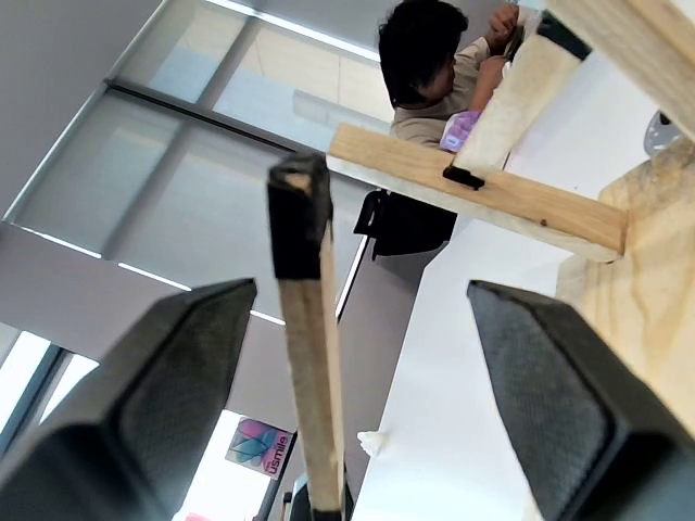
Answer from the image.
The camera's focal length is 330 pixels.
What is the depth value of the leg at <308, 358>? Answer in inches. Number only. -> 3.5
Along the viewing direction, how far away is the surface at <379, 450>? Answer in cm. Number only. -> 71.6
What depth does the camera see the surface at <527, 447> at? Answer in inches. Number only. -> 2.8
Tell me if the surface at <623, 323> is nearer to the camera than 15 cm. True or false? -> False.
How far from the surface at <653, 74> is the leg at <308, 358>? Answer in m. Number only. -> 0.167
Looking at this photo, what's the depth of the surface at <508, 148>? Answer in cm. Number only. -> 19.7
